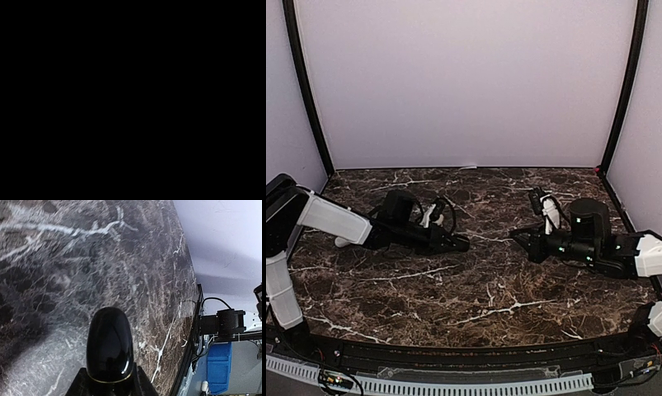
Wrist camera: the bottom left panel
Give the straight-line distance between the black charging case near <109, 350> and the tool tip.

roughly 2.8 cm

